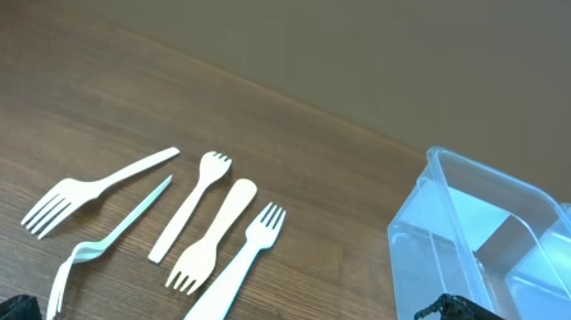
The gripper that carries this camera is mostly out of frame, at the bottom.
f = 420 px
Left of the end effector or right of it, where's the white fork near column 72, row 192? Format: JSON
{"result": "left"}
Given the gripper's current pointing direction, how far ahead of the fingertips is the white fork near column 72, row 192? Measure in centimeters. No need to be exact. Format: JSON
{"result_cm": 20}
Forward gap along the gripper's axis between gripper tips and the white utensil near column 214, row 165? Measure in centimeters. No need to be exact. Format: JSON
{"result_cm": 30}
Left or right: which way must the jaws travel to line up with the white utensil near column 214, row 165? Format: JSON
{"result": "left"}
